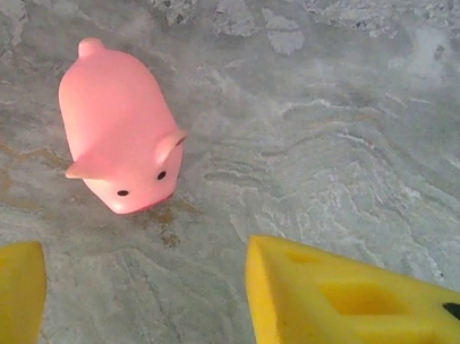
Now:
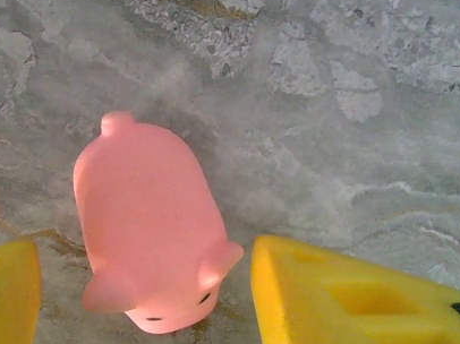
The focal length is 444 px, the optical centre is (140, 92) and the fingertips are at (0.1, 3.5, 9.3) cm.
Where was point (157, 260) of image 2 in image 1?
[123, 143]
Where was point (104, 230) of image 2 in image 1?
[82, 125]
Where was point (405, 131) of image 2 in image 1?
[323, 60]
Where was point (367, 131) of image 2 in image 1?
[293, 61]
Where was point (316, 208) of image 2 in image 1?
[255, 123]
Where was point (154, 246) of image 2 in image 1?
[120, 133]
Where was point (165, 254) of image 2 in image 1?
[130, 140]
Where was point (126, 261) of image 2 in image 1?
[98, 145]
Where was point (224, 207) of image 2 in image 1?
[181, 123]
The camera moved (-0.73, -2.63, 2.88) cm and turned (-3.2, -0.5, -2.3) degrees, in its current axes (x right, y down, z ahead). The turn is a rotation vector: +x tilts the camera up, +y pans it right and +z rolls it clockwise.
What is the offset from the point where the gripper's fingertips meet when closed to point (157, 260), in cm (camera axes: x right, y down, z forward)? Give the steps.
Match in image 1: (123, 143)
Lens distortion: small
Without the rotation = (123, 143) rotated by (3.2, 0.5, 2.3) degrees = (125, 117)
Parallax in y = 117 - 260 = -143 px
Pixels from centre = 117 - 92 = 25 px
Depth = (focal length * move down - pixels from centre * move ahead) / parallax = (444 * (-2.63) - 25 * 2.88) / (-143) = (-1167.72 - 72) / (-143) = -1239.72 / (-143) = 8.7 cm
Right of the camera = (x - centre x) * depth / focal length = (157 - 140) * 8.7 / 444 = 0.3 cm
Down from the camera = (y - centre y) * depth / focal length = (260 - 92) * 8.7 / 444 = 3.3 cm
Offset = (right, down, depth) - fingertips = (0.3, 3.3, 8.7) - (0.1, 3.5, 9.3) = (0.2, -0.2, -0.6) cm
Would closing now pinch that exact spot? yes
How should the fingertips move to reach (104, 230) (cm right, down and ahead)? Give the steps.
Match in image 1: (82, 125)
Lens distortion: small
Without the rotation = (82, 125) rotated by (3.2, 0.5, 2.3) degrees = (85, 98)
Parallax in y = 98 - 230 = -132 px
Pixels from centre = 98 - 92 = 6 px
Depth = (focal length * move down - pixels from centre * move ahead) / parallax = (444 * (-2.63) - 6 * 2.88) / (-132) = (-1167.72 - 17.28) / (-132) = -1185 / (-132) = 9.0 cm
Right of the camera = (x - centre x) * depth / focal length = (104 - 140) * 9.0 / 444 = -0.7 cm
Down from the camera = (y - centre y) * depth / focal length = (230 - 92) * 9.0 / 444 = 2.8 cm
Offset = (right, down, depth) - fingertips = (-0.7, 2.8, 9.0) - (0.1, 3.5, 9.3) = (-0.8, -0.7, -0.3) cm
Would closing now pinch that exact spot? yes
